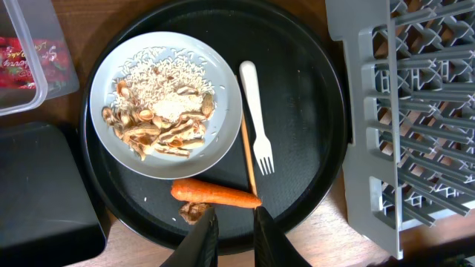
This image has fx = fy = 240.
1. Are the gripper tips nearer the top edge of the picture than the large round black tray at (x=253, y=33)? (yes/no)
no
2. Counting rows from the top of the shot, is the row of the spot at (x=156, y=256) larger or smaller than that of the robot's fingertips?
larger
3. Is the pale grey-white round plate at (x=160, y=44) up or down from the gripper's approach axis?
up
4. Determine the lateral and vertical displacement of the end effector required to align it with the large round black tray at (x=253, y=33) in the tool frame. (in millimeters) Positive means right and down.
[20, -52]
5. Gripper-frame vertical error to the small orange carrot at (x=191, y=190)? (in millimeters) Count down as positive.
136
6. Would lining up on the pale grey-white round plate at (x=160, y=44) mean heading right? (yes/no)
no
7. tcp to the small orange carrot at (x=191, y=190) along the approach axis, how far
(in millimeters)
184
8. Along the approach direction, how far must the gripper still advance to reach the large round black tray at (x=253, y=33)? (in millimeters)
273
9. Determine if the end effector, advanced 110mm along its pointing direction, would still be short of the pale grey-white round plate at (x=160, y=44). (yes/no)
yes
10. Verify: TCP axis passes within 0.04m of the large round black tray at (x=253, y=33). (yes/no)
no
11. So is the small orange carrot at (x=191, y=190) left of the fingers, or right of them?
left
